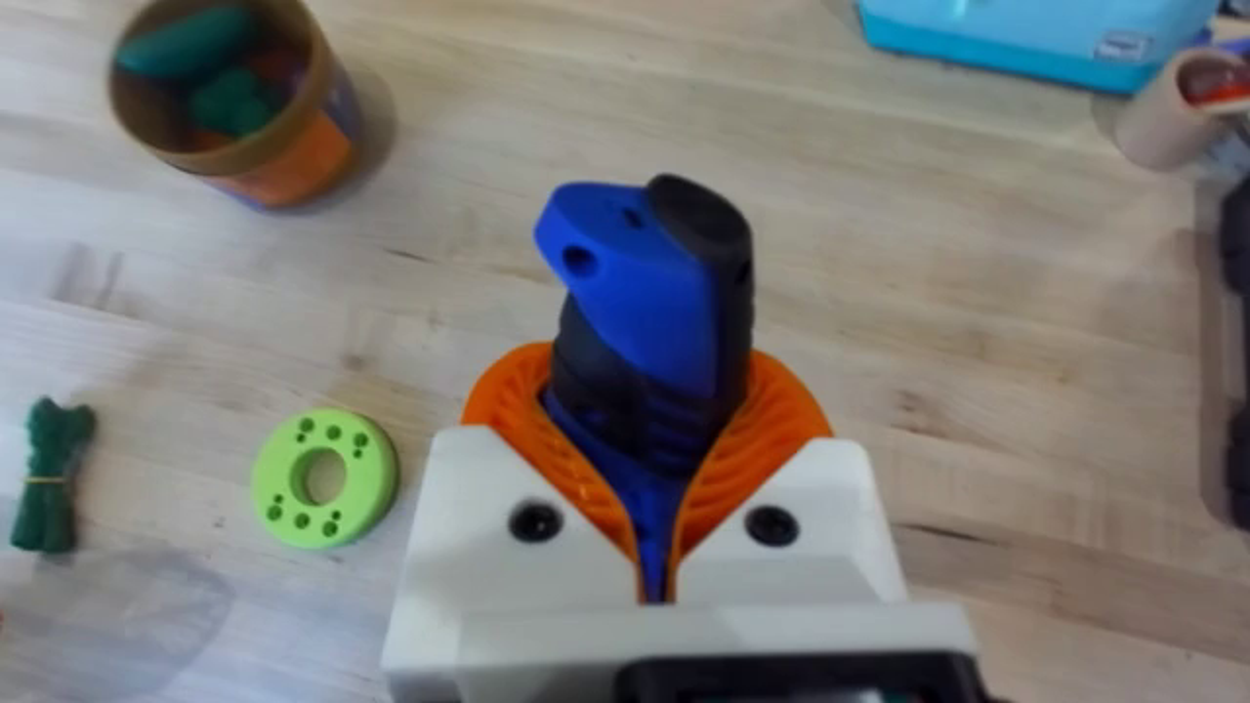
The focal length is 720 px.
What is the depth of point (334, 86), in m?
0.49
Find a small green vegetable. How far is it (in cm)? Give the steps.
Pixel: (47, 469)
Endpoints: (40, 551), (64, 406)
Span in pixels = √((64 - 40)² + (551 - 406)²) = 147 px
True span ≈ 9.6 cm
Depth = focal length × true span / span in pixels = 720 × 9.6 / 147 = 47.0 cm
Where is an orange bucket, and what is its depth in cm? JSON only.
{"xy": [293, 159], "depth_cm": 48.0}
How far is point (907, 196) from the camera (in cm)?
52.0
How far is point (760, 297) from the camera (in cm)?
50.2
